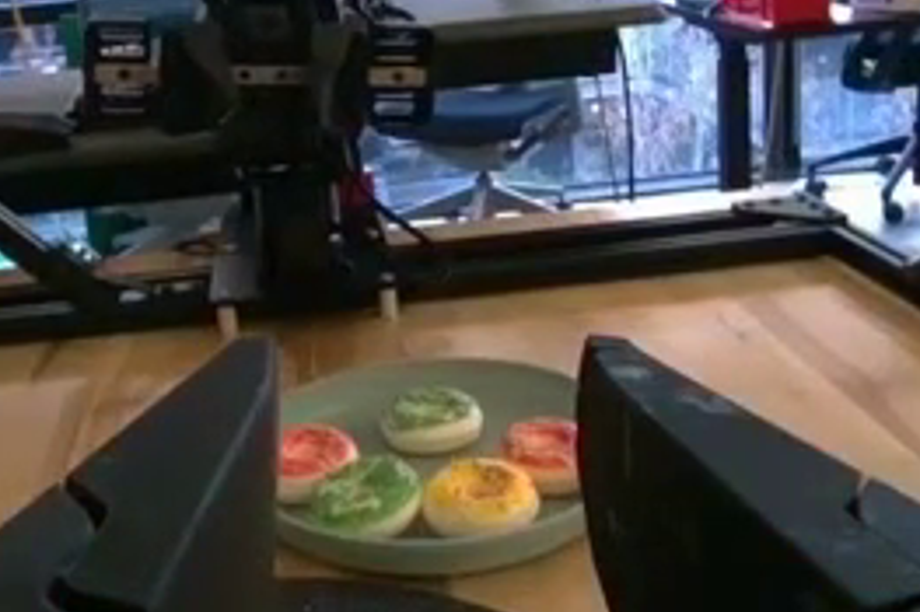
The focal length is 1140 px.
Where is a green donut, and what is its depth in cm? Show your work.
Pixel: (369, 487)
Edges: (310, 520), (410, 470)
Apparent size = sqrt((410 - 310)^2 + (520 - 470)^2) = 112 px
Real size ≈ 4.9 cm
Distance from the camera = focal length * real size / apparent size = 1140 * 4.9 / 112 = 49.9 cm
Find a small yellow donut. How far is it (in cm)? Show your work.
Pixel: (477, 501)
Edges: (425, 498), (536, 498)
Apparent size = 536 - 425 = 111 px
Real size ≈ 4.6 cm
Distance from the camera = focal length * real size / apparent size = 1140 * 4.6 / 111 = 47.2 cm
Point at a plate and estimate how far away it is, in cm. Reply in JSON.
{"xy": [515, 393], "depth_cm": 58.2}
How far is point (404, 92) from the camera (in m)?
0.62
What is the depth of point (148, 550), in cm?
6.5
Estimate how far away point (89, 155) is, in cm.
102.7
